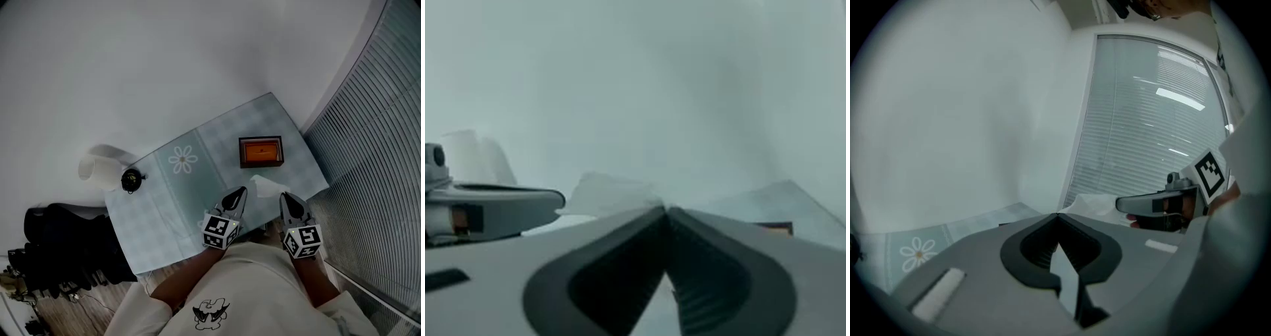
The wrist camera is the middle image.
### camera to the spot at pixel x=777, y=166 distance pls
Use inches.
About 23.2 inches.

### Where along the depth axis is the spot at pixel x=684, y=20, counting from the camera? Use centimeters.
I'd say 47.5 centimeters.

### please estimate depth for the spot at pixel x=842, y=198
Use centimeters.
The depth is 38.0 centimeters.

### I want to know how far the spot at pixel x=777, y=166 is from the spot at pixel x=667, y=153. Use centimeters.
About 32.6 centimeters apart.

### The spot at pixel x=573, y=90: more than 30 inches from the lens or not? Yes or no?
no

